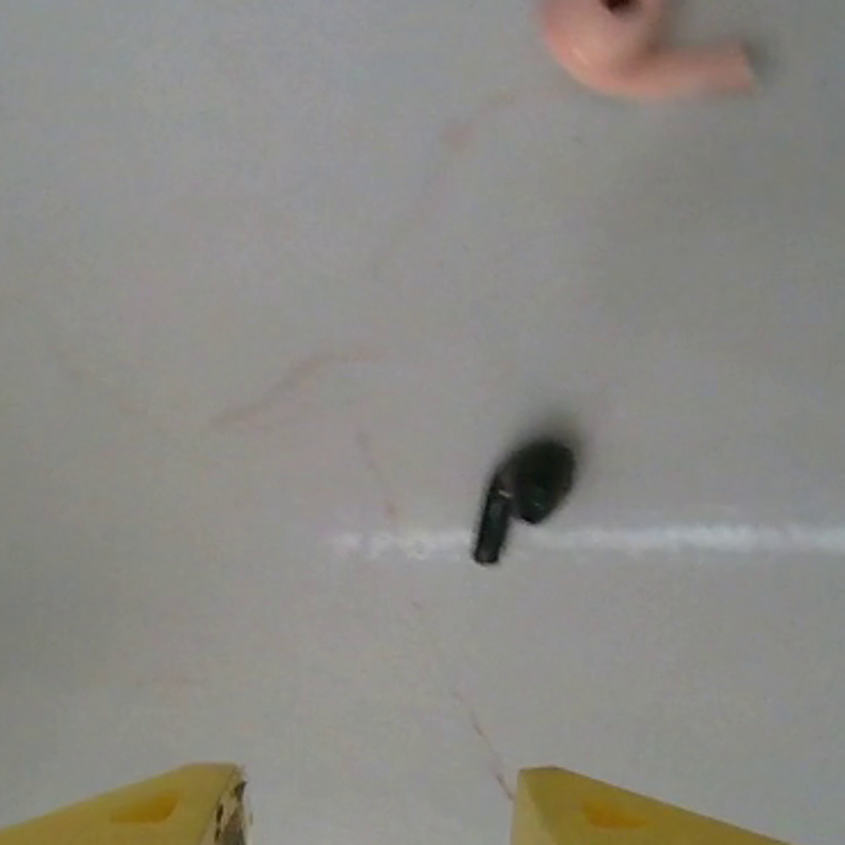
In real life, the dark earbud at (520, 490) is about 3 centimetres long.
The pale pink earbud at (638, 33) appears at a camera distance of 12 centimetres.
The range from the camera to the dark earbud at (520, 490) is 16 centimetres.
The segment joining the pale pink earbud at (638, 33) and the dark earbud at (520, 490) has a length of 8 centimetres.
